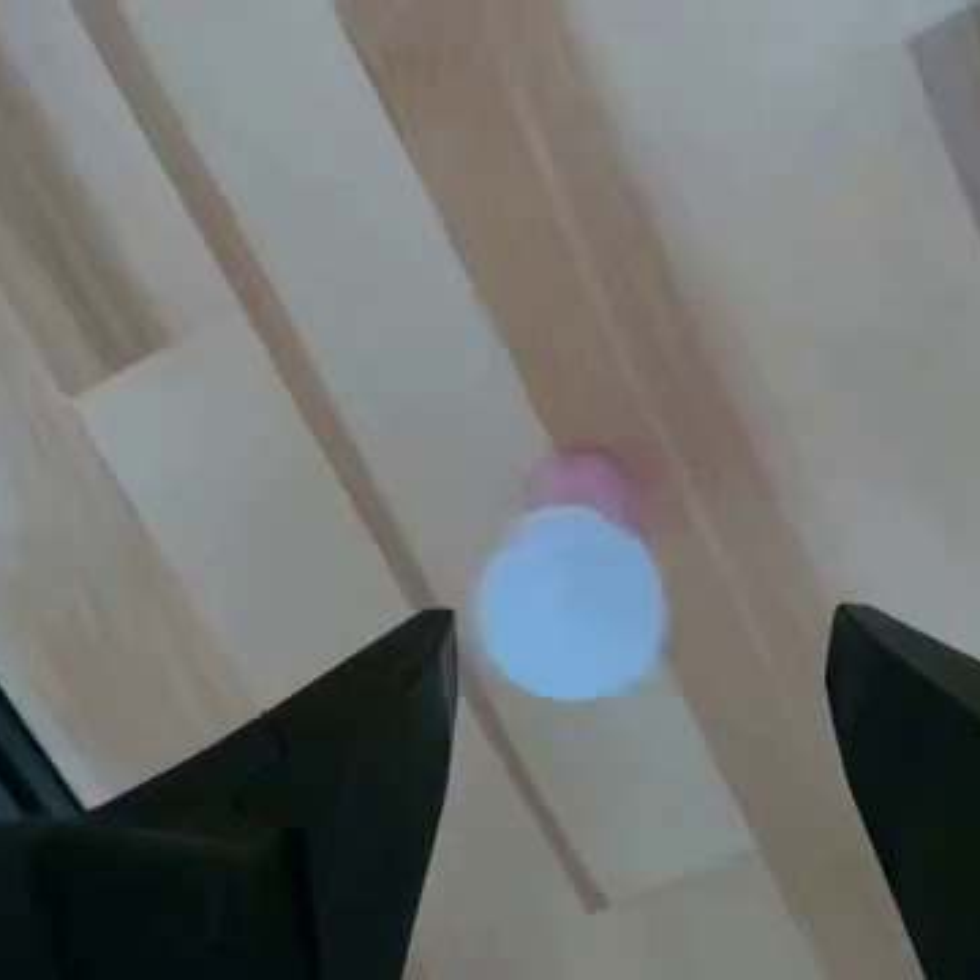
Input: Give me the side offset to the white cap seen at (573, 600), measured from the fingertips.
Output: Left 1 cm
